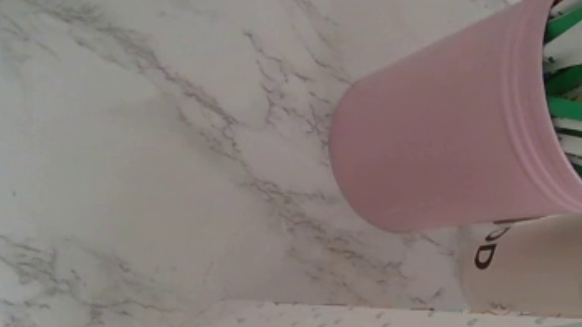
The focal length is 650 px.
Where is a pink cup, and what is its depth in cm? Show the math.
Position in the image: (445, 136)
Edges: (435, 43), (481, 222)
Apparent span = √((481 − 435)² + (222 − 43)²) = 185 px
Real span ≈ 9.8 cm
Distance = focal length × real span ÷ apparent span = 650 × 9.8 ÷ 185 = 34.4 cm
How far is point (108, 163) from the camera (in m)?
0.324
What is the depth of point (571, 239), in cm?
36.9
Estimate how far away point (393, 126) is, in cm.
35.2
